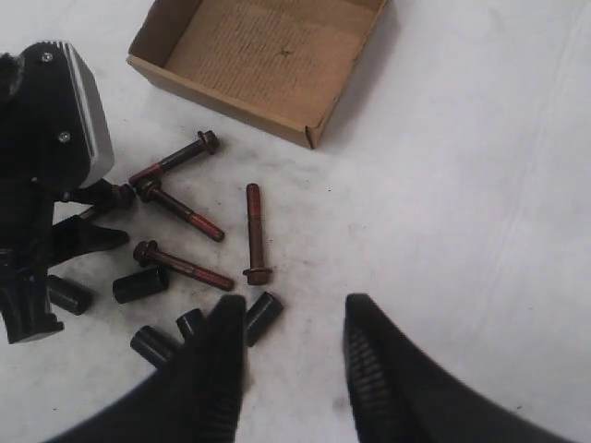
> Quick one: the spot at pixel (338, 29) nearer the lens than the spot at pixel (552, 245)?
nope
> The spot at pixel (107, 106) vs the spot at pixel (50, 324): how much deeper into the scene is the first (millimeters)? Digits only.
138
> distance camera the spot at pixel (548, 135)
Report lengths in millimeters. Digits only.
323
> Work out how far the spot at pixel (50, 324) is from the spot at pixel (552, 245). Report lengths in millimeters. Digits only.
308
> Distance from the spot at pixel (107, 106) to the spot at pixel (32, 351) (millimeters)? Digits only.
196
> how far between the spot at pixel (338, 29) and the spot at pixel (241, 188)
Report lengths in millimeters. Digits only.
150
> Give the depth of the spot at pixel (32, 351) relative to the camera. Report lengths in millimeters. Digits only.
330
